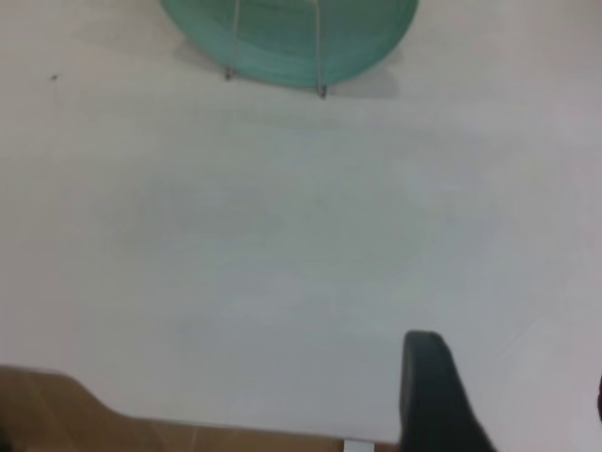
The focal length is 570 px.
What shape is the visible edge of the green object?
Its visible edge is a smooth, rounded curve.

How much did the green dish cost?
Can't tell from the photo.

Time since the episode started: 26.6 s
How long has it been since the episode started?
26.6 s

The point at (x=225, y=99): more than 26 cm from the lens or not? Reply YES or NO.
YES

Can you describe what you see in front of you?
I see a mostly empty, pale surface with a green, plate-like object at the top, with two thin metal wires in front of it. A dark finger-like part, probably my gripper's, reaches in from the bottom right. There is a brown area along the bottom left edge.

